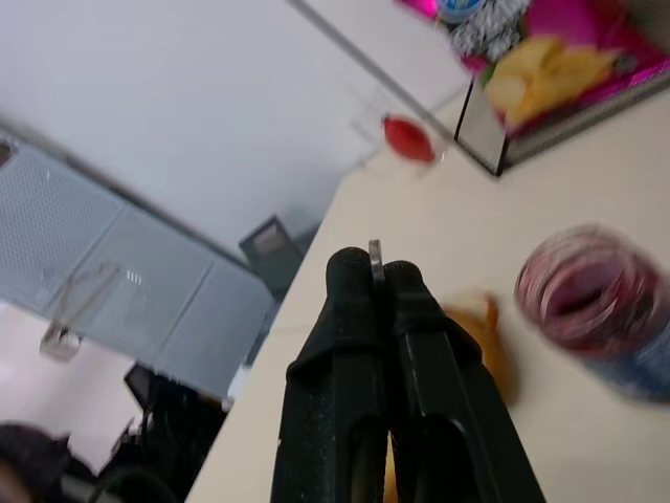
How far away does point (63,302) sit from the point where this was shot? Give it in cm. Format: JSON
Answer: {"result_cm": 133.8}
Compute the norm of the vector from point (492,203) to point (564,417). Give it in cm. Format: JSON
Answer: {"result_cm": 23.1}
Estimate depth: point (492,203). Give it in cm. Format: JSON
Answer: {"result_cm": 41.0}
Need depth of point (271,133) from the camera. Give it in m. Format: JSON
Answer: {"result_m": 0.939}
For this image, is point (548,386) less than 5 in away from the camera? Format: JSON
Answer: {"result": false}
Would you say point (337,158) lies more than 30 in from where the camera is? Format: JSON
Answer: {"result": true}
